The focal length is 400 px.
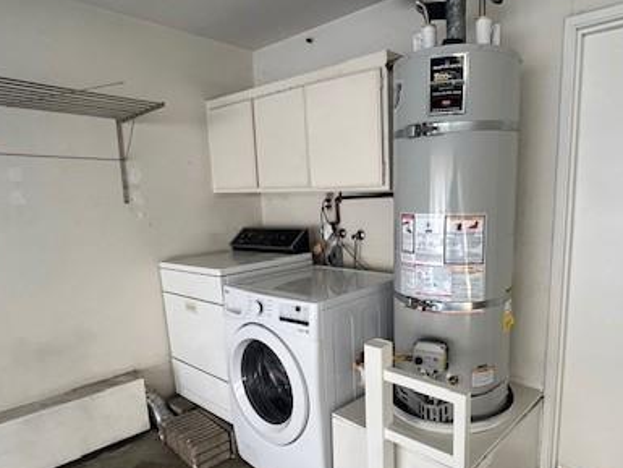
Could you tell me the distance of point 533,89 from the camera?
168 cm

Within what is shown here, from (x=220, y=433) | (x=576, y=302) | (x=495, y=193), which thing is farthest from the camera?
(x=220, y=433)

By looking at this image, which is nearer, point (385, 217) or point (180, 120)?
point (385, 217)

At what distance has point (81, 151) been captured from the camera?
8.05 feet

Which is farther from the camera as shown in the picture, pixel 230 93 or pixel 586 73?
pixel 230 93

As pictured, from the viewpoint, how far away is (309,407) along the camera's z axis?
1666 mm

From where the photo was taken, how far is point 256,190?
2621 mm

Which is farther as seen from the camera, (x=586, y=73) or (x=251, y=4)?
(x=251, y=4)

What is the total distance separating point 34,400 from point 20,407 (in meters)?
0.06

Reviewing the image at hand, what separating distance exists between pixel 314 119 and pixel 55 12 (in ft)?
4.67

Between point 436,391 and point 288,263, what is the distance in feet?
4.92

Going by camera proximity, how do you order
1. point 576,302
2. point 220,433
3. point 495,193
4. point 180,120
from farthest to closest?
point 180,120 → point 220,433 → point 576,302 → point 495,193

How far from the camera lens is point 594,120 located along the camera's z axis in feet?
5.11

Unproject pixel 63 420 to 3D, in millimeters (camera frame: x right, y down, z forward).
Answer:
(-1237, 966, 2222)

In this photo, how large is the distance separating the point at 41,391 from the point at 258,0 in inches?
93.2

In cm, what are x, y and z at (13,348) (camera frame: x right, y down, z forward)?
(-147, 59, 225)

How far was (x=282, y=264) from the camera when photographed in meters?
2.48

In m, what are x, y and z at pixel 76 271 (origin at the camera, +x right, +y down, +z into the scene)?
(-1.26, 0.22, 2.43)

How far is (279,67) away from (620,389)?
2746 millimetres

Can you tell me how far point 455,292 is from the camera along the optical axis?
1371mm

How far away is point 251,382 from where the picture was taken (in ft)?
6.68

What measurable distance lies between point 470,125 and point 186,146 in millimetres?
2005

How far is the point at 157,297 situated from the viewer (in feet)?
8.88
